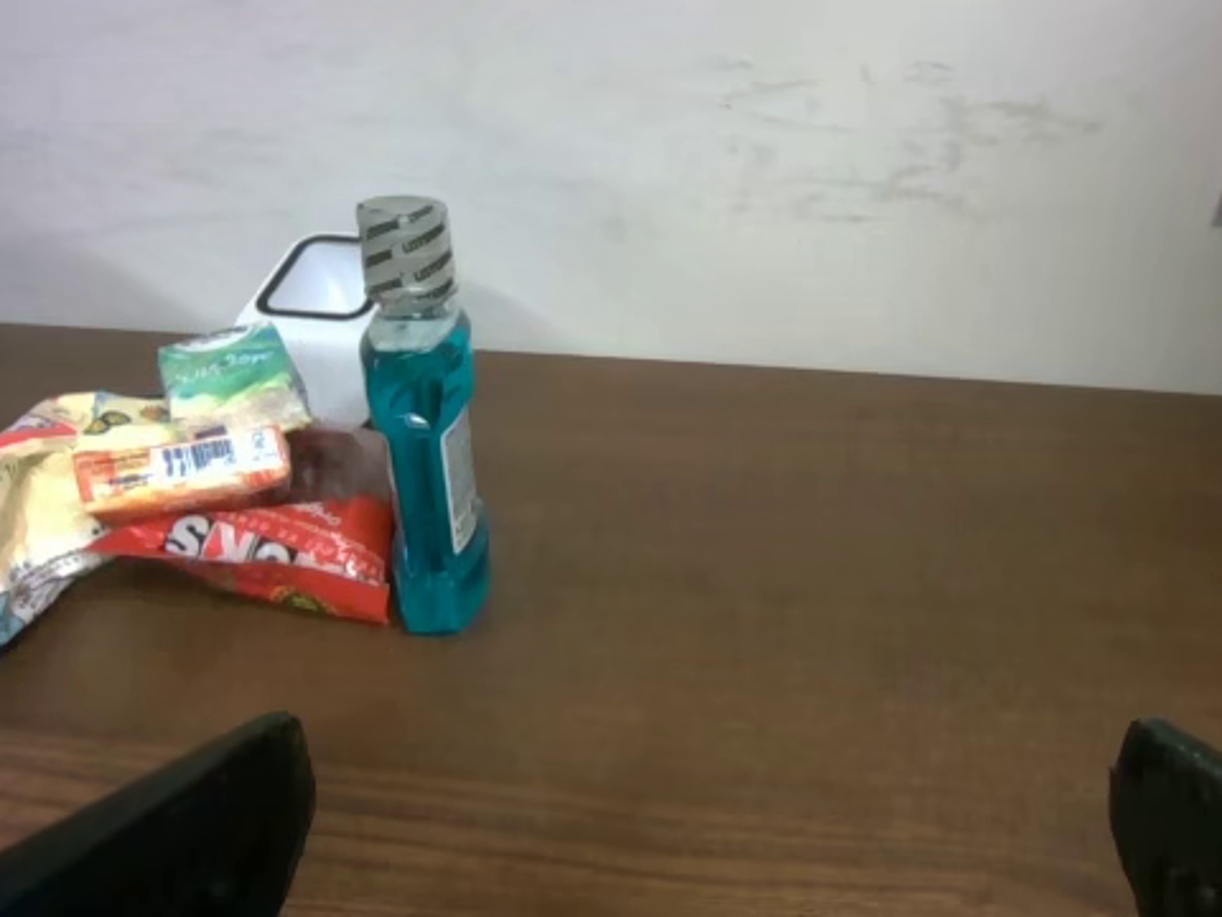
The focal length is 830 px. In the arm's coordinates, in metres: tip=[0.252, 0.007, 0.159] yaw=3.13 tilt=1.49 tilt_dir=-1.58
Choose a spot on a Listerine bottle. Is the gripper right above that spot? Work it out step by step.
Listerine bottle: pixel (418, 340)
Where the gripper would land: below the picture
Offset right in the picture ≈ -0.107 m
Offset up in the picture ≈ 0.217 m
Picture right, in the arm's axes = (cos(yaw), sin(yaw)) = (cos(3.13), sin(3.13)) = (-1.000, 0.012)
Picture up, in the arm's axes = (-sin(yaw), cos(yaw)) = (-0.012, -1.000)
Move = offset right * picture right + offset up * picture up = -0.107 * (-1.000, 0.012) + 0.217 * (-0.012, -1.000) = (0.104, -0.218) m
New position = tip + move = (0.252, 0.007) + (0.104, -0.218) = (0.356, -0.211) m
Length of the move = sqrt(0.104^2 + (-0.218)^2) = 0.242 m
Lined up (within 0.02 m)? 0.242 >= 0.02, so no
